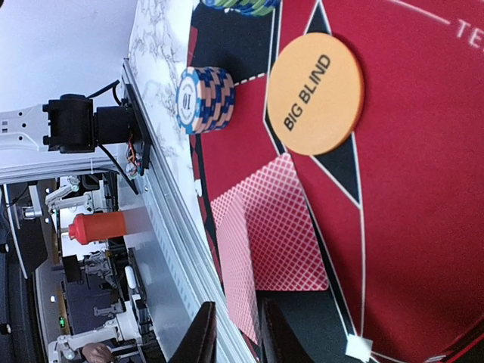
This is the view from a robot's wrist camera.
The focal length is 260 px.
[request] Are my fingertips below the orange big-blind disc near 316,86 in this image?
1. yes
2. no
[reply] 1
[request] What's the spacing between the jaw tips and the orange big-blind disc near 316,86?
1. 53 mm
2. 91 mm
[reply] 2
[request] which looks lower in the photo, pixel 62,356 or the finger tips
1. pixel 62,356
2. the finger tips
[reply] 1
